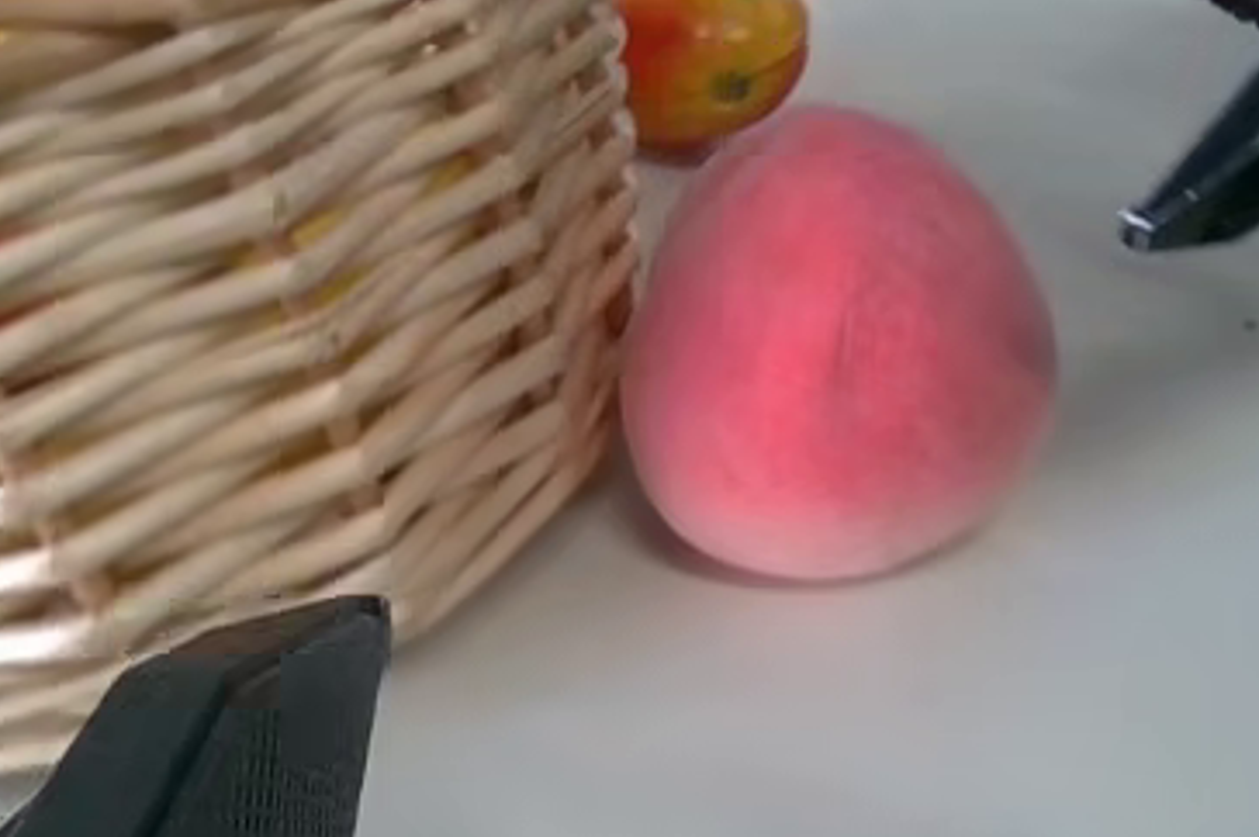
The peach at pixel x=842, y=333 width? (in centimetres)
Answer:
6.4 cm
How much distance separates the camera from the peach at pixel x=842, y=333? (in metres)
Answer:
0.195 m
